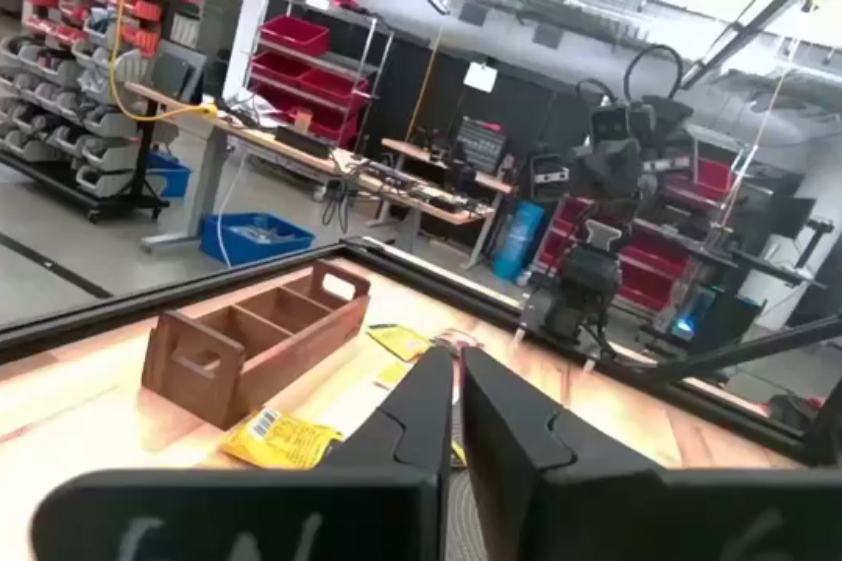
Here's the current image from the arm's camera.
how far forward must the claw go to be level with the wooden tray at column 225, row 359
(Unit: meters) -> 0.213 m
For alignment with the wooden tray, what lateral step should the arm take (meters)? -> left 0.140 m
